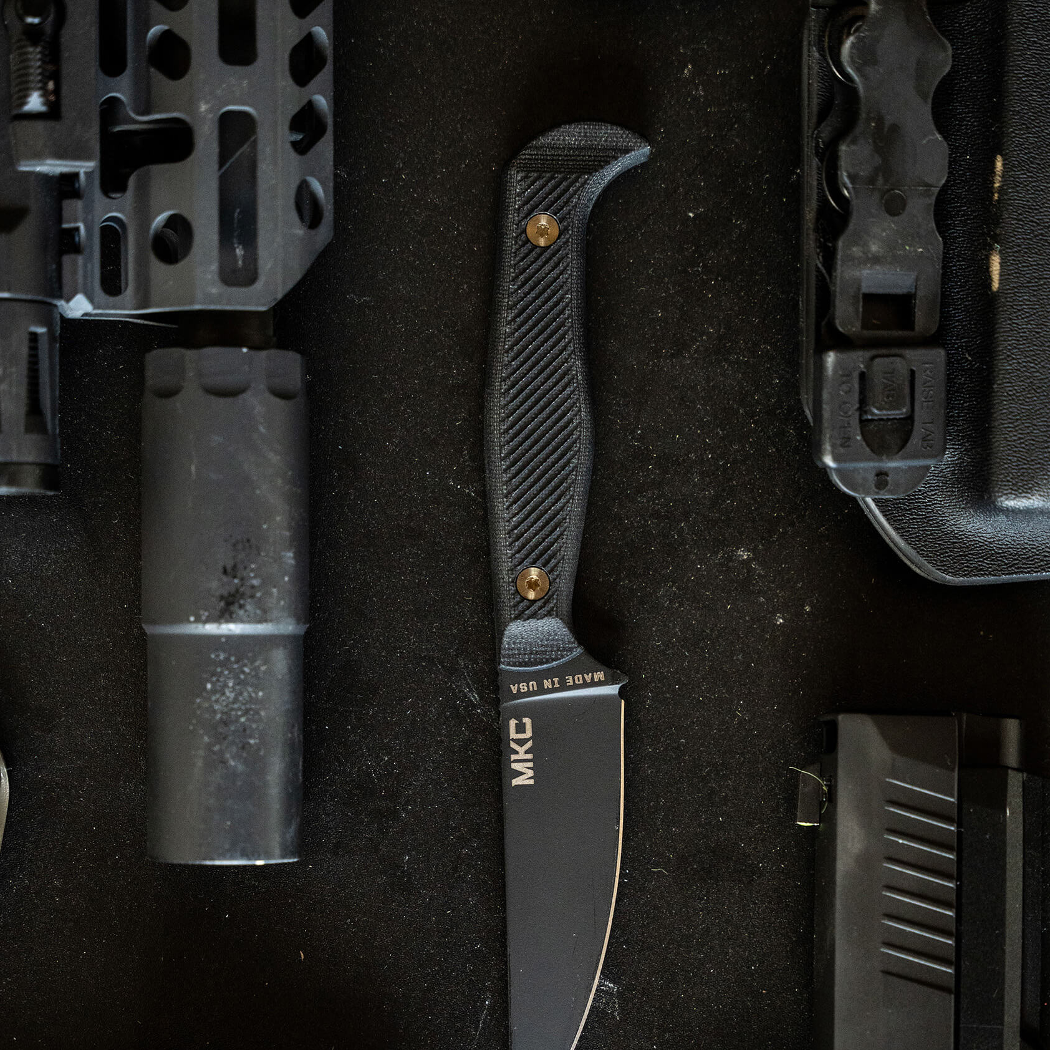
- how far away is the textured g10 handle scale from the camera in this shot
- 0.325 m
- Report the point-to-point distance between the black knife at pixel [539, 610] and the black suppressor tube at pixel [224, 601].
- 0.060 m
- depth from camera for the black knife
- 0.327 m
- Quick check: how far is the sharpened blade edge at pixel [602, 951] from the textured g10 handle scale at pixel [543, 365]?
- 0.113 m
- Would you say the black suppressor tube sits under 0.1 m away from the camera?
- No
